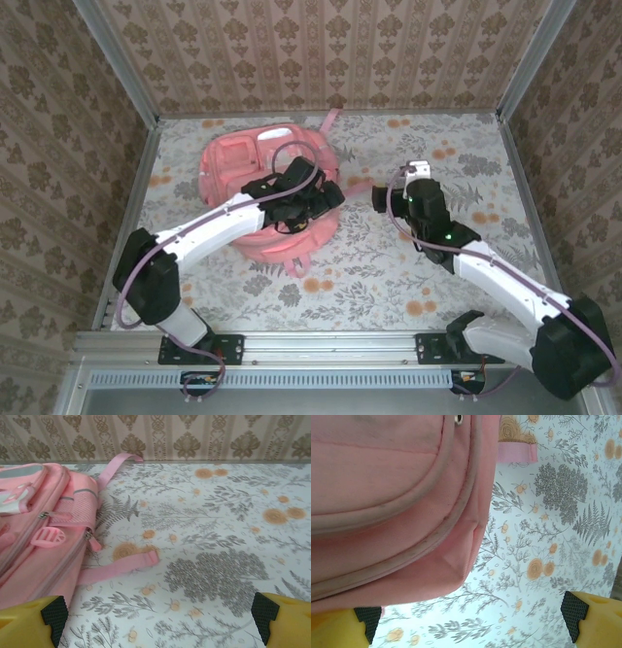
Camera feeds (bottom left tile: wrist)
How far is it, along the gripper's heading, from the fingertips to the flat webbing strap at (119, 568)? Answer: around 18.4 cm
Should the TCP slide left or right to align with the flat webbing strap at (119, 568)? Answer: left
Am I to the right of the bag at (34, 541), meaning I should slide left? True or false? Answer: true
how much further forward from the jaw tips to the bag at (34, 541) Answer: around 15.9 cm
